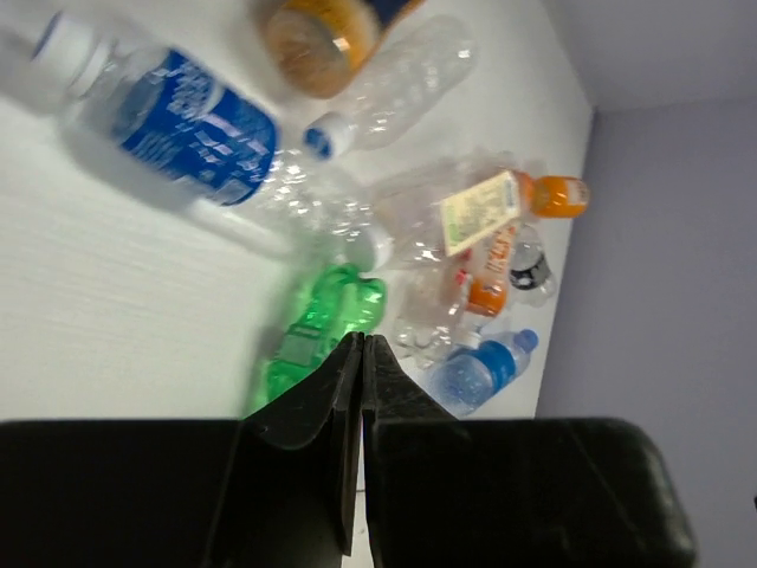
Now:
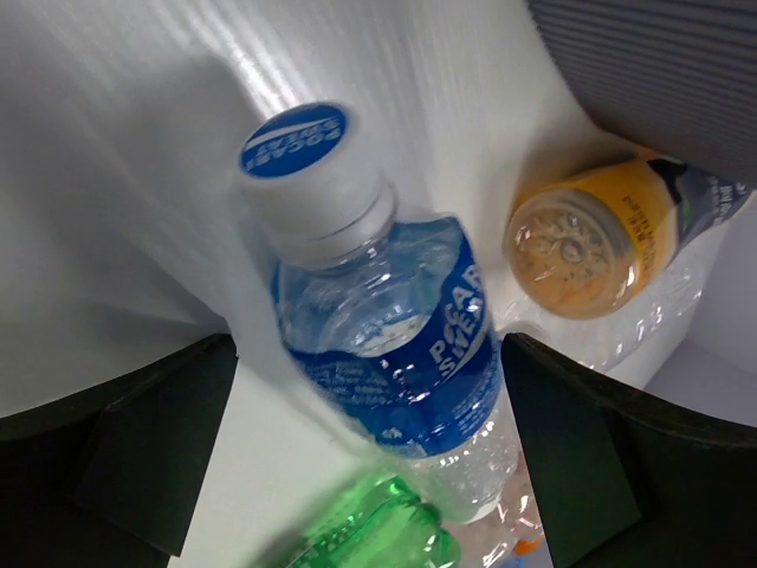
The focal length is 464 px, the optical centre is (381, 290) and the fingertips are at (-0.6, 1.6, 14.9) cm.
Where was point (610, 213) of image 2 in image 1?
[307, 13]
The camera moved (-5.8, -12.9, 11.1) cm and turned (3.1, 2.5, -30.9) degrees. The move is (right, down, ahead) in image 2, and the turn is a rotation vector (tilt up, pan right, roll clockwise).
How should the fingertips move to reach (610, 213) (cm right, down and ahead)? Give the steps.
In image 1: (307, 13)
Lens distortion: small
Without the rotation = (307, 13) rotated by (-3.1, -2.5, 30.9) degrees = (432, 41)
Disparity in x = 432 - 610 = -178 px
Pixels from centre = 432 - 381 = 51 px
Depth = (focal length * move right - pixels from centre * move ahead) / disparity = (464 * (-5.8) - 51 * 11.1) / (-178) = (-2691.2 - 566.1) / (-178) = -3257.3 / (-178) = 18.3 cm
Right of the camera = (x - centre x) * depth / focal length = (610 - 381) * 18.3 / 464 = 9.0 cm
Down from the camera = (y - centre y) * depth / focal length = (213 - 290) * 18.3 / 464 = -3.0 cm
Offset = (right, down, depth) - fingertips = (9.0, -3.0, 18.3) - (-0.6, 1.6, 14.9) = (9.6, -4.6, 3.4) cm
Is that point where the fingertips would close? no
